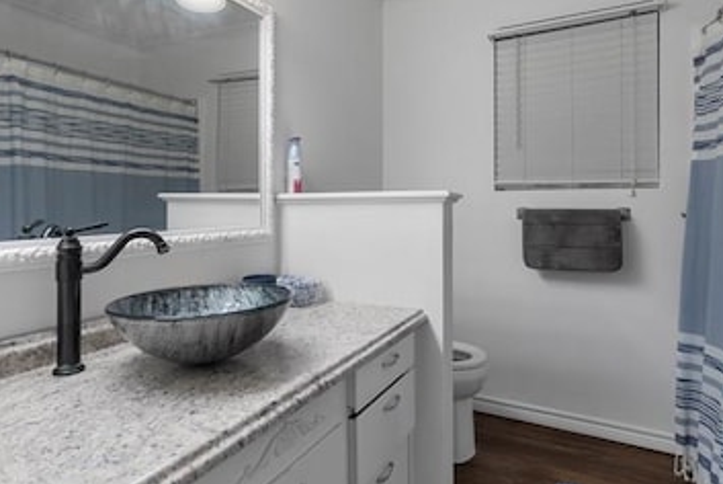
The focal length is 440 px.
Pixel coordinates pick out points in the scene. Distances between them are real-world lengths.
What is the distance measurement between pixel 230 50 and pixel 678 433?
6.88 feet

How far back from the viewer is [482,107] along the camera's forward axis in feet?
7.08

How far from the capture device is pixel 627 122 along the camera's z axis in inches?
72.4

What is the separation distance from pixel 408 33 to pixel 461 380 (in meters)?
1.78

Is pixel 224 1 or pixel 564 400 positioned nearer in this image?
pixel 224 1

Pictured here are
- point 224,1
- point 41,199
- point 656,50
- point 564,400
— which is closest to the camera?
point 41,199

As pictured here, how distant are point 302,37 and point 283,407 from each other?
1.48 metres

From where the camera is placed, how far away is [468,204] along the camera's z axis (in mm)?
2256

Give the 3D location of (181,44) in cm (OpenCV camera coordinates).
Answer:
(-52, -60, 131)

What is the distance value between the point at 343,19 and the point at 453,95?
2.21 feet

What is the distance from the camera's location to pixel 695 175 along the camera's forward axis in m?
1.51

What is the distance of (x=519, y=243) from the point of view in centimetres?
214

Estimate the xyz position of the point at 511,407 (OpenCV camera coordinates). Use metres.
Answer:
(0.76, 0.79, 2.21)

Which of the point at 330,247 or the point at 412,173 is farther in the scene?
the point at 412,173

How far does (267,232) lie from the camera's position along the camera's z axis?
1593 mm

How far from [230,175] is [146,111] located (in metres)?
0.32

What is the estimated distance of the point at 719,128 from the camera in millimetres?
1307

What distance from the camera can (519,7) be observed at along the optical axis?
202 centimetres

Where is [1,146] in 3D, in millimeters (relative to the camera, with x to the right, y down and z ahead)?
(-733, -205, 956)

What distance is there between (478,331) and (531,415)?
454 millimetres

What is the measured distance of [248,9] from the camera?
4.80 feet

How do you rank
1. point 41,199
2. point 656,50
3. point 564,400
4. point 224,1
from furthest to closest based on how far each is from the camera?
point 564,400 → point 656,50 → point 224,1 → point 41,199

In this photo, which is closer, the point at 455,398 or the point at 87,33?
the point at 87,33
